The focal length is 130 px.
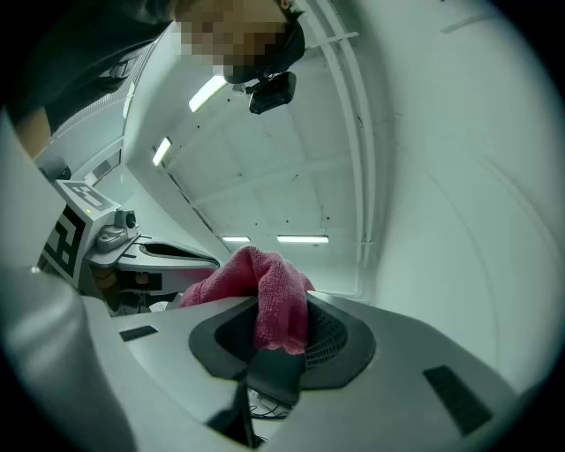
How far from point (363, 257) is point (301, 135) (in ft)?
9.096

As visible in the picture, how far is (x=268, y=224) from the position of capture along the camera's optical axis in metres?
3.712

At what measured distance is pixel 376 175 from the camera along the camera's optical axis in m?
1.758

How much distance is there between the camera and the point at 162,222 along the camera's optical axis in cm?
325.5

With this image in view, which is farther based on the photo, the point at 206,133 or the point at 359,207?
the point at 206,133

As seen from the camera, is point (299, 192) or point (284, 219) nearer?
point (299, 192)

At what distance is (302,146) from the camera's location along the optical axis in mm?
2001

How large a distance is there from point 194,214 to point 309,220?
13.184 feet

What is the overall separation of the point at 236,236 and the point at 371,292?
149.01 inches

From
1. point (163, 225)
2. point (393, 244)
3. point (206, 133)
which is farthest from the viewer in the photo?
point (163, 225)

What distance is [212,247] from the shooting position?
484.8 cm

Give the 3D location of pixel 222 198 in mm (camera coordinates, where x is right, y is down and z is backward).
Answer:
(-1708, -769, -3463)

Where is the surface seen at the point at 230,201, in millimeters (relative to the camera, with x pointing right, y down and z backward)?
(-1449, -665, -3483)

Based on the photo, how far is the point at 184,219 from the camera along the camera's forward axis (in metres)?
3.935

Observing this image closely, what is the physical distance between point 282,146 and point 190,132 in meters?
2.319

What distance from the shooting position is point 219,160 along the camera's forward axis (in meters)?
2.683

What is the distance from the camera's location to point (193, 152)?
2688 mm

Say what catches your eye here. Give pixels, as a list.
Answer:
- pink cloth [276,291]
